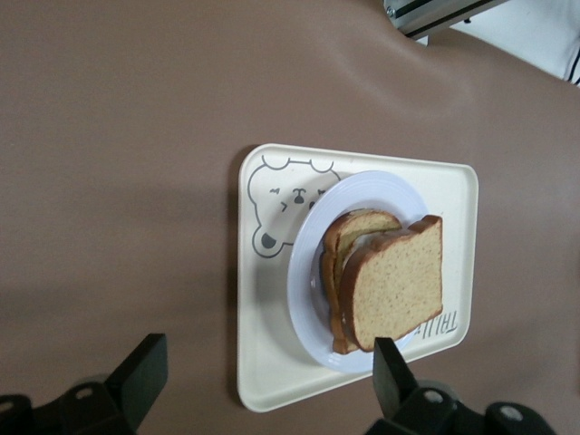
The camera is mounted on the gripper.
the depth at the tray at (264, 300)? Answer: 35.5 cm.
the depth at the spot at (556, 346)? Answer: 73.3 cm.
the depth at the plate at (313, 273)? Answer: 36.0 cm.
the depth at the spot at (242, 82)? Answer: 32.6 cm.
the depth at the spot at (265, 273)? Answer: 35.4 cm.
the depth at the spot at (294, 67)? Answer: 35.5 cm.
